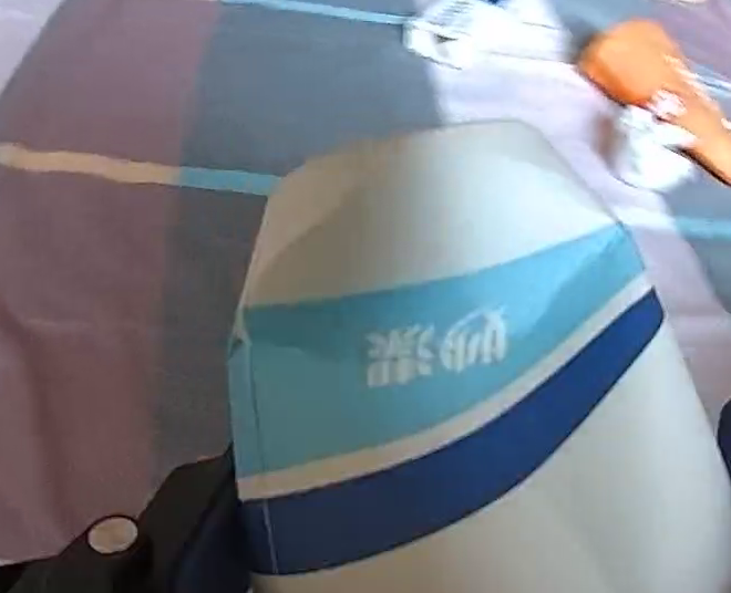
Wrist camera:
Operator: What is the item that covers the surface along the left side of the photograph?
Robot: A patterned cloth
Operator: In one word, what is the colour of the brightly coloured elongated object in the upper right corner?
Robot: Orange
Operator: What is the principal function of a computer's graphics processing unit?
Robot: It performs many calculations in parallel, chiefly to render images for display.
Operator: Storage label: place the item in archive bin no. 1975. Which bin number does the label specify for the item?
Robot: Bin no. 1975
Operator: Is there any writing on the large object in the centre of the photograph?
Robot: Yes, there is.
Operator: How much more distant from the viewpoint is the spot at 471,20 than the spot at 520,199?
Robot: 14.9 inches.
